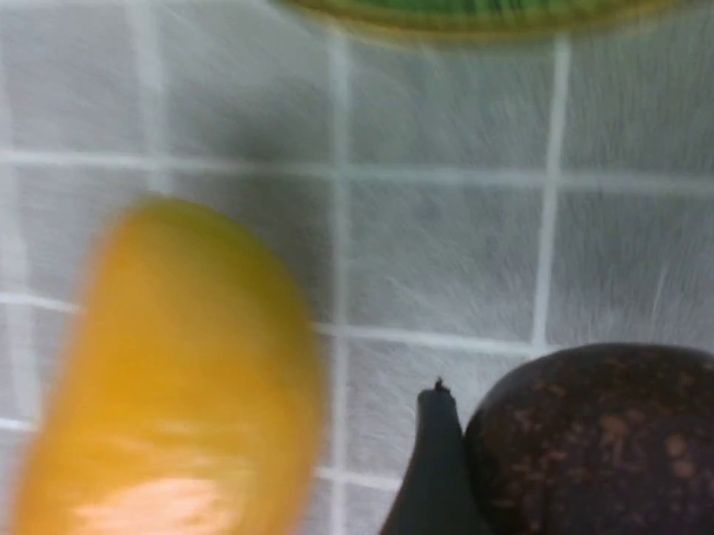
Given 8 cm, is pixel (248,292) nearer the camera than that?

No.

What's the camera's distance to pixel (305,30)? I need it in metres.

Its depth is about 0.155 m.

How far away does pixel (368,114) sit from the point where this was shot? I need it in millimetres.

Roughly 156 mm.

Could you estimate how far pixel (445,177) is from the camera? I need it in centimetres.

About 15.5 cm.

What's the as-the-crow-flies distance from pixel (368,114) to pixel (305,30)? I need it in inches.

Roughly 0.9 in in a straight line.

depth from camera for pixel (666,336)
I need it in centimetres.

Maybe 15.2 cm.

